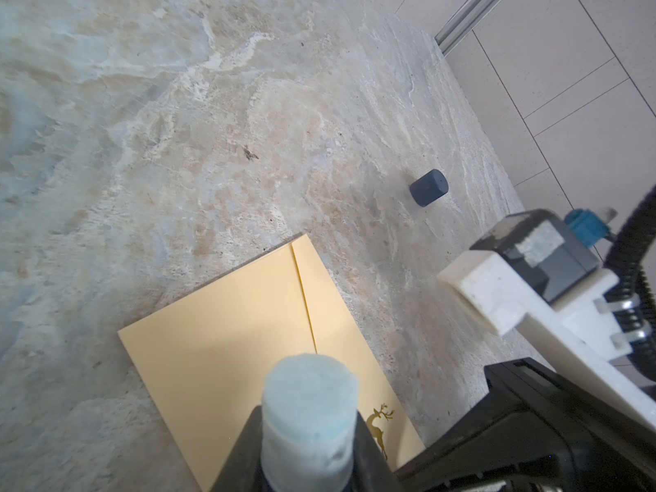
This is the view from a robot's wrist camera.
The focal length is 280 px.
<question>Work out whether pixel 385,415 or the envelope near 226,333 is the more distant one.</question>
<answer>Pixel 385,415</answer>
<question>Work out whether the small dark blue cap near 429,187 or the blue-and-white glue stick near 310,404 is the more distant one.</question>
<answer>The small dark blue cap</answer>
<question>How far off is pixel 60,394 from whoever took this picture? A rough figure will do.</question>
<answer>8 cm</answer>
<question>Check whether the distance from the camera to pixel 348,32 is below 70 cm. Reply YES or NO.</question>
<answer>YES</answer>
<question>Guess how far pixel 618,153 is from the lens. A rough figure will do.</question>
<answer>49 cm</answer>
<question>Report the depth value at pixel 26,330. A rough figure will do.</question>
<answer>8 cm</answer>
